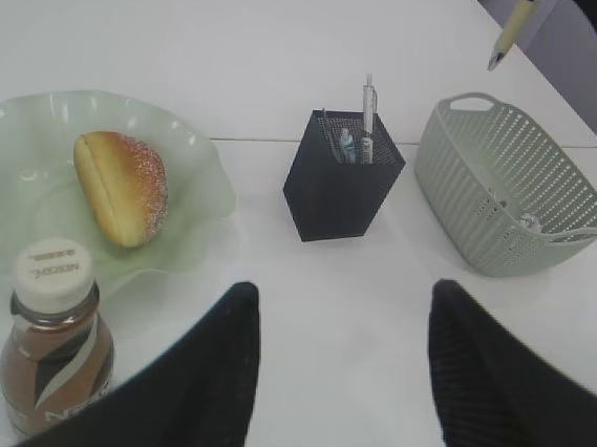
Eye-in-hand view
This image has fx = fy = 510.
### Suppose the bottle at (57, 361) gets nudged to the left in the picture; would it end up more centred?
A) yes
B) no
B) no

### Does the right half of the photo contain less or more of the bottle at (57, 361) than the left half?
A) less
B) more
A) less

